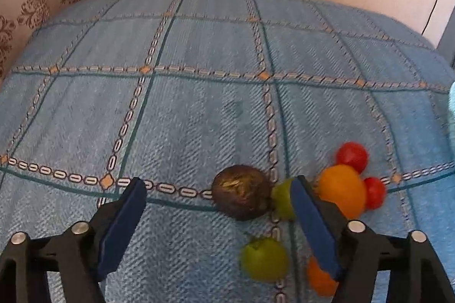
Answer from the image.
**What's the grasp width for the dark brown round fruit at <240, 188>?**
approximately 3.9 cm

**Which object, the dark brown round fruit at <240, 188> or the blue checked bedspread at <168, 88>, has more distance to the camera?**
the blue checked bedspread

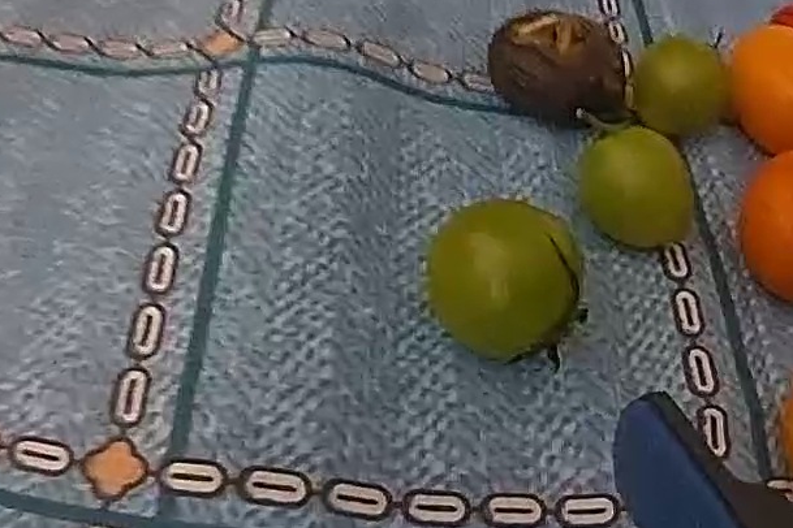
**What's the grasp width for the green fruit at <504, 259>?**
approximately 3.1 cm

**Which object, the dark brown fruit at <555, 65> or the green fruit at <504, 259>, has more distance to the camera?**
the dark brown fruit

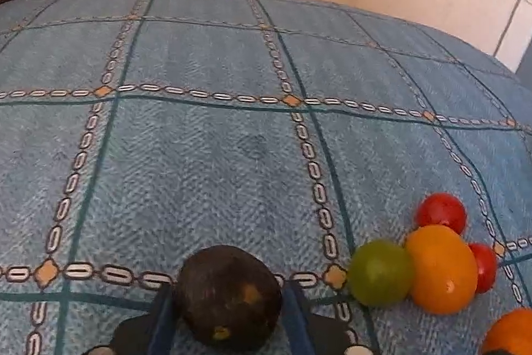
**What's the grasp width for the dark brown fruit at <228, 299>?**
approximately 3.6 cm

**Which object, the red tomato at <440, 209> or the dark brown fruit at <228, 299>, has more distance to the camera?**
the red tomato

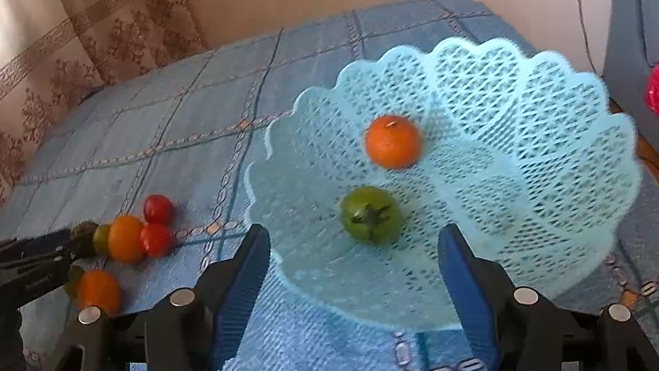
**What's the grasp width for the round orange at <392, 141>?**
approximately 3.8 cm

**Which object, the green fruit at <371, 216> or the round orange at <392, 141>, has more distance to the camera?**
the round orange

